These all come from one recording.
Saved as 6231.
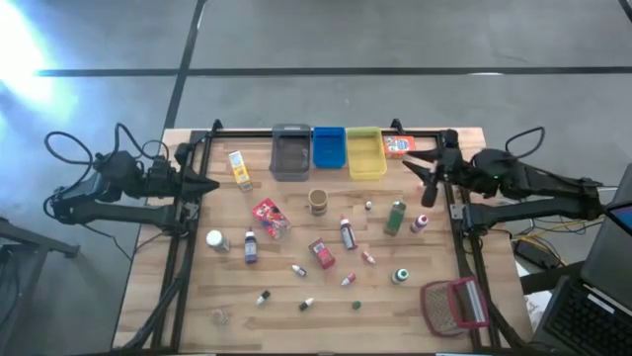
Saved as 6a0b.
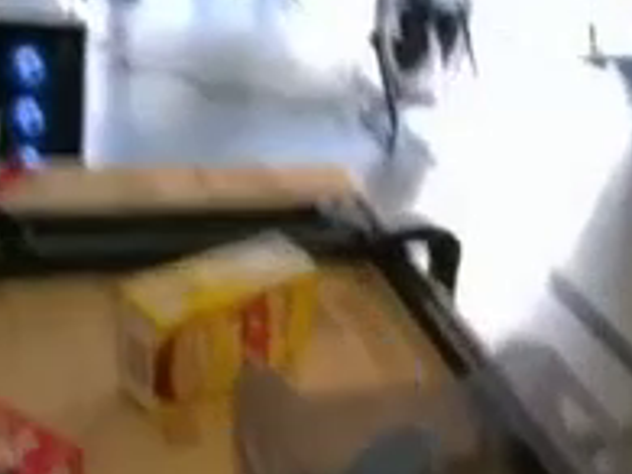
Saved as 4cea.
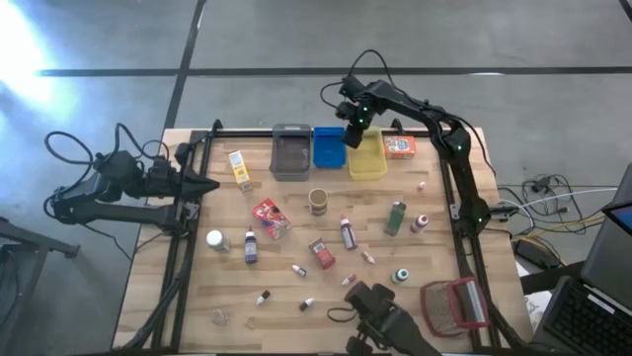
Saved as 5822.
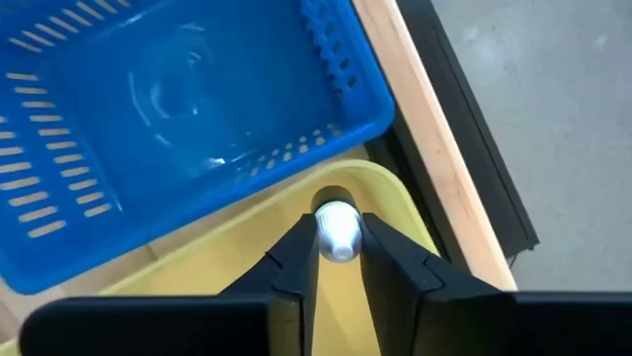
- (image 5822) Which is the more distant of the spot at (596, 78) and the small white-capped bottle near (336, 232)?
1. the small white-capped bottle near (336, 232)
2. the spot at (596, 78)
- 2. the spot at (596, 78)
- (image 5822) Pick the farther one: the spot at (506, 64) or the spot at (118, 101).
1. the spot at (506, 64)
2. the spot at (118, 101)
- 1. the spot at (506, 64)
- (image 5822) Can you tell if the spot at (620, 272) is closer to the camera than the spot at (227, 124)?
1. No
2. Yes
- 1. No
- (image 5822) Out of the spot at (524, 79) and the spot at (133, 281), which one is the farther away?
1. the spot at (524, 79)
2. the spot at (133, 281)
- 1. the spot at (524, 79)
